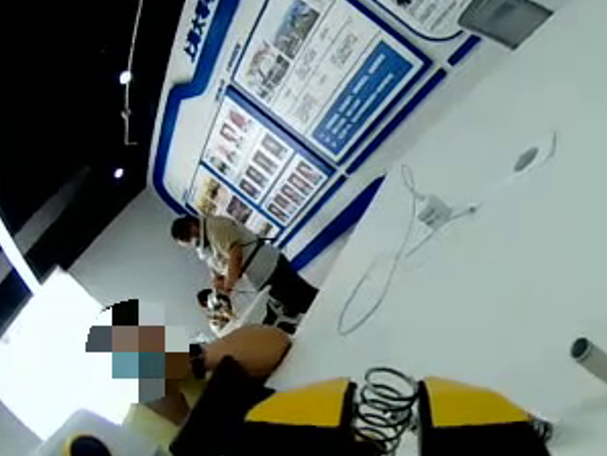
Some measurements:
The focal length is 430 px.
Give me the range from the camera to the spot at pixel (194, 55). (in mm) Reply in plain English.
From the lens, the spot at pixel (194, 55) is about 3153 millimetres away.

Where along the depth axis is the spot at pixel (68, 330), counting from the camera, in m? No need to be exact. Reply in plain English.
In camera coordinates, the spot at pixel (68, 330) has a depth of 4.10 metres.

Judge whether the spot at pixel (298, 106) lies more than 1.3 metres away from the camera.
Yep.

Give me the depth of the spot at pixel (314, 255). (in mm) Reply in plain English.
The spot at pixel (314, 255) appears at a camera distance of 4359 millimetres.

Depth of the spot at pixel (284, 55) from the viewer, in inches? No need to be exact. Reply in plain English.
The camera sees the spot at pixel (284, 55) at a depth of 107 inches.

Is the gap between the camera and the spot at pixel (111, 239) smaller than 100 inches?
Nope.

